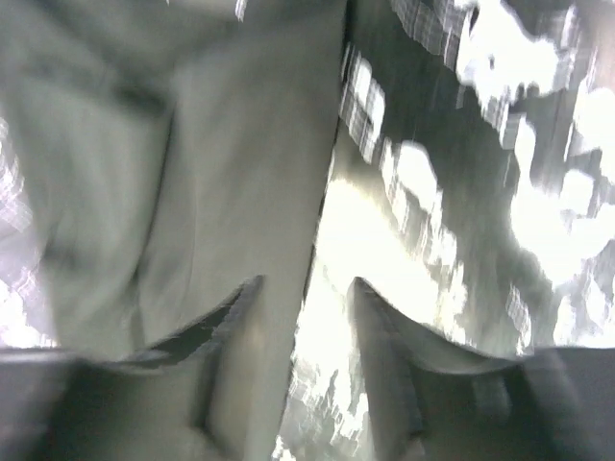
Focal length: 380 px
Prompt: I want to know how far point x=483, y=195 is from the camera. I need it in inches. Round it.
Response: 7 in

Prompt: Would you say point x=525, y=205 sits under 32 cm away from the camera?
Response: Yes

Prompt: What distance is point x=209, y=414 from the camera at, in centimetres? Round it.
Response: 7 cm

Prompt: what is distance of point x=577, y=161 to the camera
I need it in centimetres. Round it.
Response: 15 cm

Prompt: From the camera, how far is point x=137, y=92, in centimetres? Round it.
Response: 21 cm

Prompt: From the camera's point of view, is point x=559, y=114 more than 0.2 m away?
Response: No

